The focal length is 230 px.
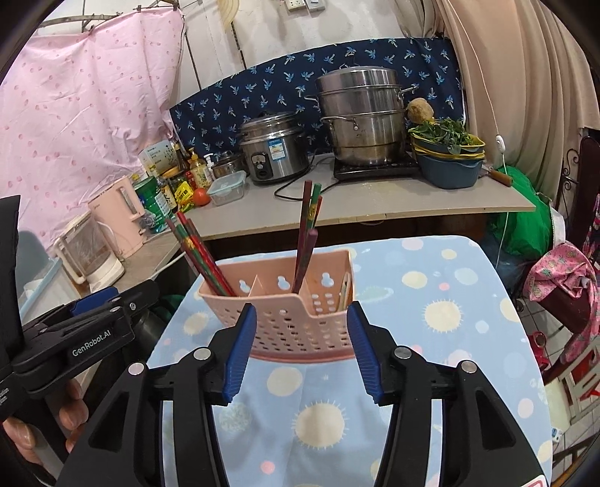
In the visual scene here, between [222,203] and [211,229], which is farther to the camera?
[222,203]

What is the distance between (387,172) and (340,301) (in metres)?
0.525

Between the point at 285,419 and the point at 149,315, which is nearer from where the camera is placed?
the point at 285,419

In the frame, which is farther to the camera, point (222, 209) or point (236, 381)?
point (222, 209)

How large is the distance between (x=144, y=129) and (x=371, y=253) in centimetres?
114.7

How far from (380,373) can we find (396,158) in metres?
0.745

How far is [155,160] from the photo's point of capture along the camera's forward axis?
91.6cm

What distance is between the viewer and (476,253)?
1.253 feet

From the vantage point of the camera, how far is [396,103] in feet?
1.802

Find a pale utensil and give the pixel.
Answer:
[344, 292]

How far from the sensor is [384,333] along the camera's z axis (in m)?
0.088

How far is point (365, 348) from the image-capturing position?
0.281 ft

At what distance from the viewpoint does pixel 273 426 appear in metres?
0.234

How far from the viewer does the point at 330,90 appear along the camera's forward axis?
0.570 m

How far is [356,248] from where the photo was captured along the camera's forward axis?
49.0cm

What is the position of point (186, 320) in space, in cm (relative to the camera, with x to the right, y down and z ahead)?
(-24.5, 14.6, 43.6)

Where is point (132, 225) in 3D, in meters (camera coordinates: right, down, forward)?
(-0.568, -0.089, 0.629)

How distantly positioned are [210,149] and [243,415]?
1231 millimetres
